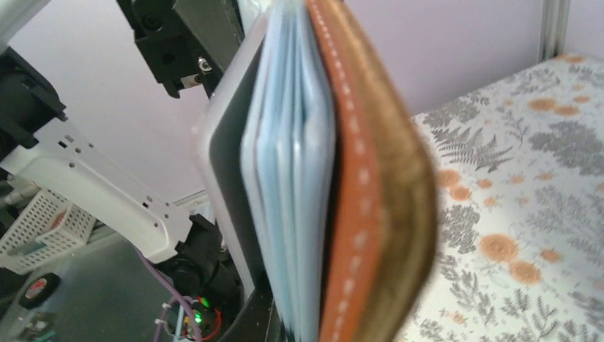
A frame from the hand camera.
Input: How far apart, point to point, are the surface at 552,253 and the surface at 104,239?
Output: 0.882m.
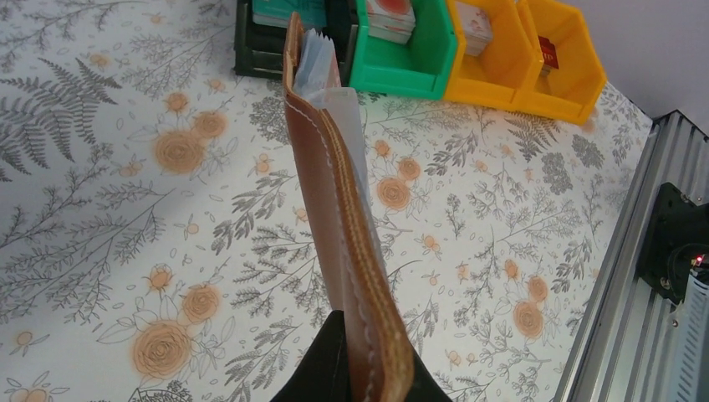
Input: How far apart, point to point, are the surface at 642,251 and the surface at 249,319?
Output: 0.523m.
